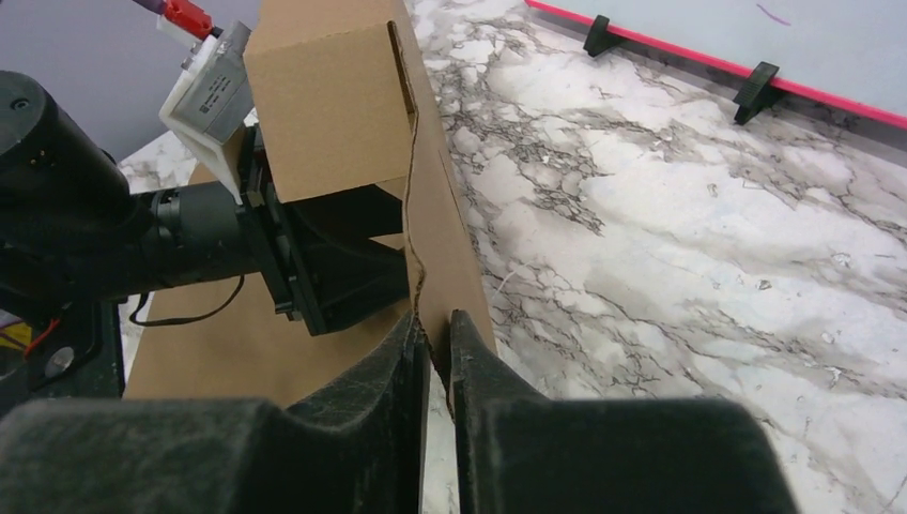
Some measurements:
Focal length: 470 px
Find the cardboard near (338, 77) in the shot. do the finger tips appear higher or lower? lower
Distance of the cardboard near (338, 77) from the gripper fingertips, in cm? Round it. ~10 centimeters
